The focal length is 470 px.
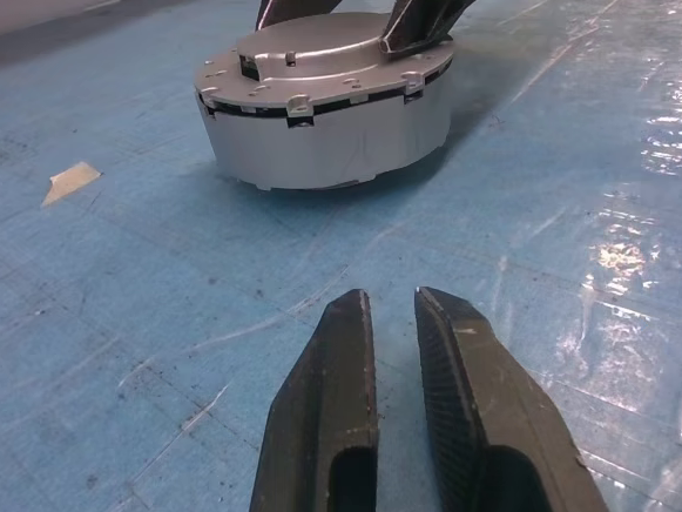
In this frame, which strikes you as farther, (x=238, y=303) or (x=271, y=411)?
(x=238, y=303)

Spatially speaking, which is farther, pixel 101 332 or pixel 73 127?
pixel 73 127

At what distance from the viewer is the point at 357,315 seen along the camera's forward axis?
0.086m

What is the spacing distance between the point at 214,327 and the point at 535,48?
245 mm

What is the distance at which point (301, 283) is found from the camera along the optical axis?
0.461ft

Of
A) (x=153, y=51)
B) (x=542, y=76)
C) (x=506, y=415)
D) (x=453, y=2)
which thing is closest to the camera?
(x=506, y=415)

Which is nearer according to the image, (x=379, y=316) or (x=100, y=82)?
(x=379, y=316)

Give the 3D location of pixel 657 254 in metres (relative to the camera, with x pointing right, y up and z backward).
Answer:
(0.088, 0.000, -0.127)

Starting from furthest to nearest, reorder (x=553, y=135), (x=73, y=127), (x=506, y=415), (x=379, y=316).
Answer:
1. (x=73, y=127)
2. (x=553, y=135)
3. (x=379, y=316)
4. (x=506, y=415)

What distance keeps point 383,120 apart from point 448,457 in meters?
0.102

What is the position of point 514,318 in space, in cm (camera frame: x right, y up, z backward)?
(4.4, -1.6, -11.6)

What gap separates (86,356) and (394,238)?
97 mm

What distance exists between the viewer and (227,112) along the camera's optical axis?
14.4cm

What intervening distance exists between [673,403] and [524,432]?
0.182 ft

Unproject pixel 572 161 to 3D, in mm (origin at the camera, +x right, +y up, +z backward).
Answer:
(85, 35, -170)

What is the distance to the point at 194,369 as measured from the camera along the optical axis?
0.120m

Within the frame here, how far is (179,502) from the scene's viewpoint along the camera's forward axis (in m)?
0.095

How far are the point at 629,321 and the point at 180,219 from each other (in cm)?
15.0

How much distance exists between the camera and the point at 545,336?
0.111 meters

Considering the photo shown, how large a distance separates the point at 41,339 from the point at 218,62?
0.363ft

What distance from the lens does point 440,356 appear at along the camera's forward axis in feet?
0.263

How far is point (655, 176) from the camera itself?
0.510ft

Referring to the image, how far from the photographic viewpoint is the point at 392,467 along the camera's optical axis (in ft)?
0.300
